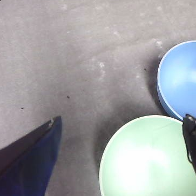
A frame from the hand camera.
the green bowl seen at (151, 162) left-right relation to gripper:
right
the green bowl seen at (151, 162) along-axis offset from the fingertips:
7.4 in
